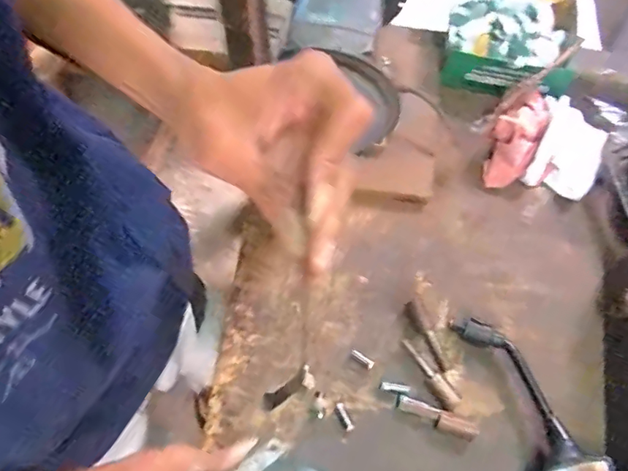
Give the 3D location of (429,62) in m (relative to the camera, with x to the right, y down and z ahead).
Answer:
(0.151, -0.225, 0.643)

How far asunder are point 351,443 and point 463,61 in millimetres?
464

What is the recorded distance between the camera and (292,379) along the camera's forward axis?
0.505 m

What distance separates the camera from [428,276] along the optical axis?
1.812 ft

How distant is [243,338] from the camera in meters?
0.526

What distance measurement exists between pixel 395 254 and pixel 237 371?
210 mm

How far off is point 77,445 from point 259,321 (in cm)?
19.5

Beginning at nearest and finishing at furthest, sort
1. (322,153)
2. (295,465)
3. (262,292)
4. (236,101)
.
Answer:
1. (322,153)
2. (236,101)
3. (295,465)
4. (262,292)

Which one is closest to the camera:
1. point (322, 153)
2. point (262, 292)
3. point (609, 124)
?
point (322, 153)

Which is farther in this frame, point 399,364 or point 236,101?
point 399,364

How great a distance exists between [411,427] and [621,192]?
1.206ft

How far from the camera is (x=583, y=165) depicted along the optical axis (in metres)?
0.583

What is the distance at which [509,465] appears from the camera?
467mm

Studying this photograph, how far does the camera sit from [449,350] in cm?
51.6

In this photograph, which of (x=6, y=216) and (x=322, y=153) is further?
(x=6, y=216)

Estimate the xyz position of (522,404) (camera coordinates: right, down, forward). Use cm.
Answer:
(20.6, 16.7, 48.1)

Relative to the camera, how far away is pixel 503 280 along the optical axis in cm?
54.5

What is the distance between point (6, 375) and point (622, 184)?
618 millimetres

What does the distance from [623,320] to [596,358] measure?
48mm

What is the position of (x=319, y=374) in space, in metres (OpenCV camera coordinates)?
(0.006, 0.141, 0.507)

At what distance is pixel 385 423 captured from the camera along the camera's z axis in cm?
49.4

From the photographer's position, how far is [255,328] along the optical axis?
0.529 m
